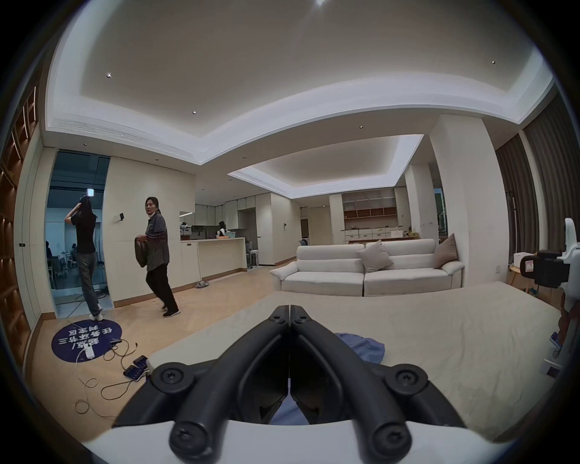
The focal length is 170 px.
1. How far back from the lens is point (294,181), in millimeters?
About 5365 millimeters
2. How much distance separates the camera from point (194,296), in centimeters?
About 256.6 centimeters
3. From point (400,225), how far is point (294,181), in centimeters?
About 392.2 centimeters
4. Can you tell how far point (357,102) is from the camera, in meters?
About 1.632 meters
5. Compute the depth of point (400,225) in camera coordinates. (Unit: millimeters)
About 5150 millimeters
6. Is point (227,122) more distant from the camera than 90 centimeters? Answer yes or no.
Yes
